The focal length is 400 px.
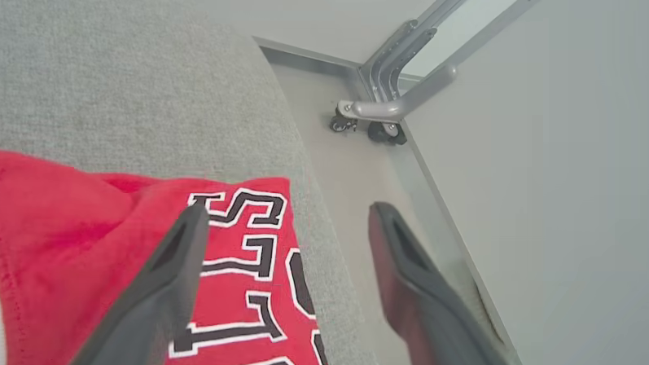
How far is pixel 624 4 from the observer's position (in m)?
0.619

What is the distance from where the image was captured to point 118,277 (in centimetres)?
15.3

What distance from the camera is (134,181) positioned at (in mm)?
193

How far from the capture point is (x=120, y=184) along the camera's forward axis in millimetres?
186

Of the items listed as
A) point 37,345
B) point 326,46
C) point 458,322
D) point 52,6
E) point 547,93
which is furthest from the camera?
point 326,46

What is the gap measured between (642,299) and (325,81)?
72.7 centimetres

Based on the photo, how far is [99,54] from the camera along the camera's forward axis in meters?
0.234

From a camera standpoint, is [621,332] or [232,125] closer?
[232,125]

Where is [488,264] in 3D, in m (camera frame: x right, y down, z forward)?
(0.313, 0.158, 0.806)

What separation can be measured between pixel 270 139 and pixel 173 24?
0.376 feet

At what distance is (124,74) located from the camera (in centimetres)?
23.8

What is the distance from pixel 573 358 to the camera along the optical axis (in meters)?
0.695

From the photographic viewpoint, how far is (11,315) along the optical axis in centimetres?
12.8

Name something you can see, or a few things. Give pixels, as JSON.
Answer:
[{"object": "lettering", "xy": [265, 257]}]

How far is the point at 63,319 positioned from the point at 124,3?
0.745 ft

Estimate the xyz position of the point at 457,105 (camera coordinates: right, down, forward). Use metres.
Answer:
(0.270, -0.158, 0.852)

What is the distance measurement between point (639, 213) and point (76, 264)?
73.2 centimetres

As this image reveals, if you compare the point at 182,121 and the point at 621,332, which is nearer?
the point at 182,121
